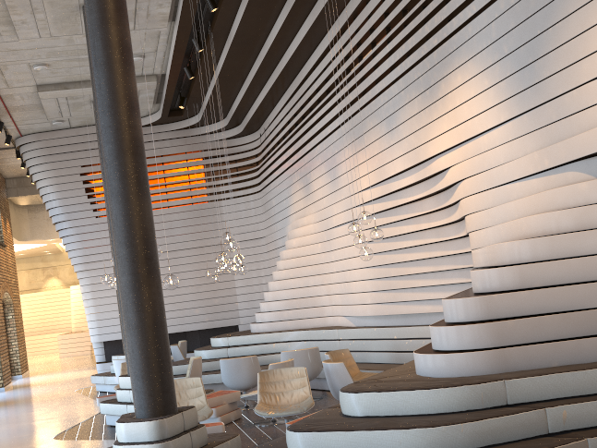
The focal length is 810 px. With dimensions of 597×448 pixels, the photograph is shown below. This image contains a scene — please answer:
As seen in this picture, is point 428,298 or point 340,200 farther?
point 340,200

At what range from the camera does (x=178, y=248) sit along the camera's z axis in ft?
64.1

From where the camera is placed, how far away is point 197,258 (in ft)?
64.1

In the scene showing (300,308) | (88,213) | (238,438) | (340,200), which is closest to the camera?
(238,438)

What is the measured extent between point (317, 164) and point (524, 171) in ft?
22.4

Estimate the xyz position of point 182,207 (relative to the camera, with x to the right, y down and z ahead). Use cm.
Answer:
(-281, -40, 1956)

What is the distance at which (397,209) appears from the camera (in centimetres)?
1086

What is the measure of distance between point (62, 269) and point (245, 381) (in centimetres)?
2978

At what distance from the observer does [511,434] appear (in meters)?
5.05

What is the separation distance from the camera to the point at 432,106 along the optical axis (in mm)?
9006

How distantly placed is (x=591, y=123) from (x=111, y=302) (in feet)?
49.7

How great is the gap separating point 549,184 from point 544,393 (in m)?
2.12

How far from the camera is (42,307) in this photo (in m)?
36.8

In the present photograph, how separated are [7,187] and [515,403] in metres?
22.4

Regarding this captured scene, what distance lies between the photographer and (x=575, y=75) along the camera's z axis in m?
6.41

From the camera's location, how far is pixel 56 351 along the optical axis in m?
36.1

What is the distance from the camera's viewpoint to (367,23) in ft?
35.9

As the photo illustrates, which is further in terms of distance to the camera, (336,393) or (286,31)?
(286,31)

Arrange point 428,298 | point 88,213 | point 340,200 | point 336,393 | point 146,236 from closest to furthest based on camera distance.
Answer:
point 146,236, point 336,393, point 428,298, point 340,200, point 88,213

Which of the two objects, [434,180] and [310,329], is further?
[310,329]

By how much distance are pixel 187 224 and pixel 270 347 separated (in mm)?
6335

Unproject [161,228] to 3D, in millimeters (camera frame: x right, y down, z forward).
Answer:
(-3312, 111, 19549)

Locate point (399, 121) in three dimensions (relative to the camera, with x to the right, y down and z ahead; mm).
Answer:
(1199, -1216, 9964)
